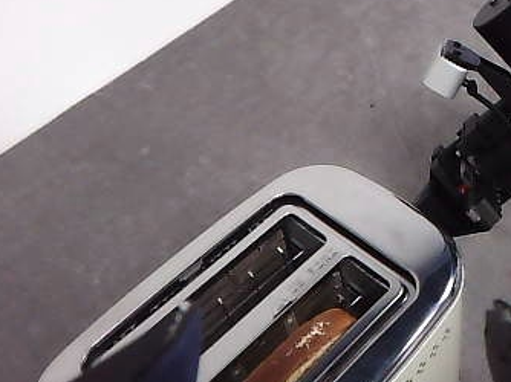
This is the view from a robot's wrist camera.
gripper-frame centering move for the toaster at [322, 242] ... left by 0.01 meters and down by 0.12 meters
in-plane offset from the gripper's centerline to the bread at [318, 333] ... left by 0.01 meters and down by 0.14 meters
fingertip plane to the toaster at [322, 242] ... 0.28 meters
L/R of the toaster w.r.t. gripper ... left
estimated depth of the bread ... 0.39 meters
